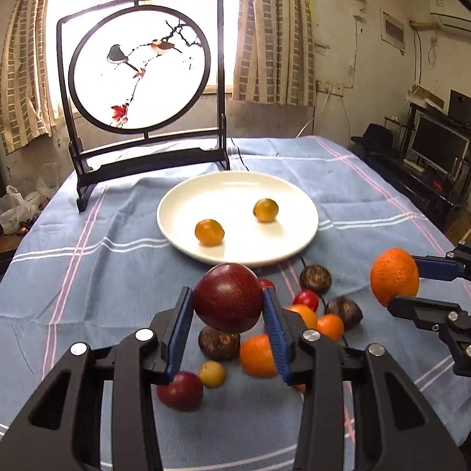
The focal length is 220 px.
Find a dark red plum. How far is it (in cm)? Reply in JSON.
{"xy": [228, 298], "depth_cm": 10.6}
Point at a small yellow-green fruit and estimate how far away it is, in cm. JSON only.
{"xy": [213, 373], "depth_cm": 17.3}
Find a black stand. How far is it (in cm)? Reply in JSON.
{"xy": [138, 73], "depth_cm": 33.2}
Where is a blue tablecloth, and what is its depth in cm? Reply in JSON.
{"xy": [85, 283], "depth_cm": 26.6}
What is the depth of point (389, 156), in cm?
94.3
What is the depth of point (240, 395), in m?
0.173
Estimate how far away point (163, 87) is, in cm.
37.1
